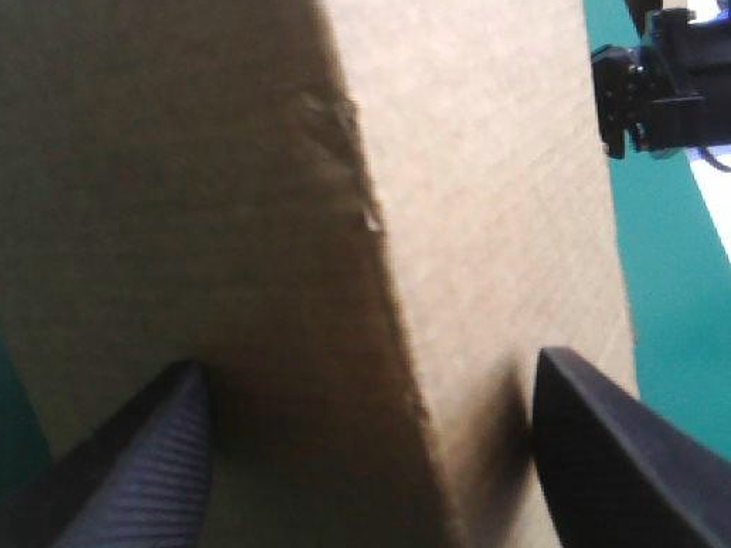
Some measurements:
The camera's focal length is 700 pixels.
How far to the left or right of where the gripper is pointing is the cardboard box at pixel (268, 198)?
About 15 millimeters left.

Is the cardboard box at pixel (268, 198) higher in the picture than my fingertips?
Yes.

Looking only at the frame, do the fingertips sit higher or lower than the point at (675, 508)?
In the frame, the fingertips appear higher than the point at (675, 508).

